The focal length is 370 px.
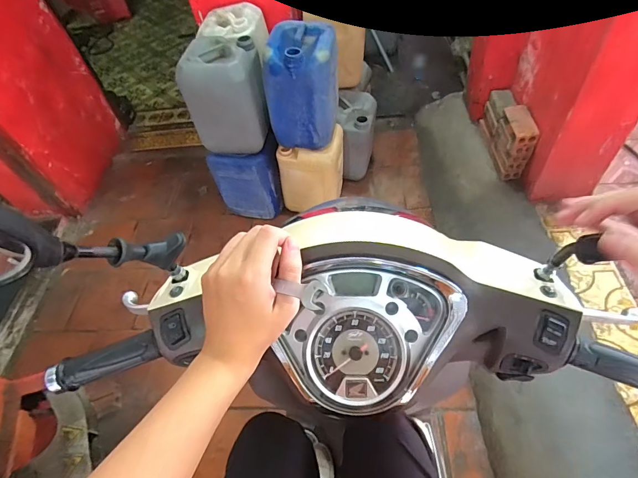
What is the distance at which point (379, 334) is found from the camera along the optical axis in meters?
0.369

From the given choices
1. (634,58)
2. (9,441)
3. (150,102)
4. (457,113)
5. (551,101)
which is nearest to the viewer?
(9,441)

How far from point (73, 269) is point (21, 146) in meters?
0.581

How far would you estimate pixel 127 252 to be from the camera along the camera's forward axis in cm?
32.3

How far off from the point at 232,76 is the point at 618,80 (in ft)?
4.374

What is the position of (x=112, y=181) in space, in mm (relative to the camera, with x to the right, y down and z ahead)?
(-1146, -321, 2046)

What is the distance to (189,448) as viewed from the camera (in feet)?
0.874

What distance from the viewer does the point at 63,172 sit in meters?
1.814

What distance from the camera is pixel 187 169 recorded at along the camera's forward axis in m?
2.068

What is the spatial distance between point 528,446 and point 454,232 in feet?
2.919

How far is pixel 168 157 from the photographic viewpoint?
86.13 inches

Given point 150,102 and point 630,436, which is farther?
point 150,102

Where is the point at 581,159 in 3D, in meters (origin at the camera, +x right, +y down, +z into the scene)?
(1.075, -0.325, 1.510)

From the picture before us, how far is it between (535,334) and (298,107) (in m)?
1.174

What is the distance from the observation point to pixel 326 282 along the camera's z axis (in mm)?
362

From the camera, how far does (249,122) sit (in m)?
1.411

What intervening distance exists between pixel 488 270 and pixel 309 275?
18.0 centimetres

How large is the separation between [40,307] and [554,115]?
92.17 inches

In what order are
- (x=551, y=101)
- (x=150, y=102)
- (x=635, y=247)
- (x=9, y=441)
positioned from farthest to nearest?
1. (x=150, y=102)
2. (x=551, y=101)
3. (x=9, y=441)
4. (x=635, y=247)

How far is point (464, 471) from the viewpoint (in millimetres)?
1137

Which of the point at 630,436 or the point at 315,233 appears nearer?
the point at 315,233

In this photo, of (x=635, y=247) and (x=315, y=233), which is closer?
(x=635, y=247)

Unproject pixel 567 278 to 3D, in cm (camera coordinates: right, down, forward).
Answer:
(98.0, 15.4, 145.8)
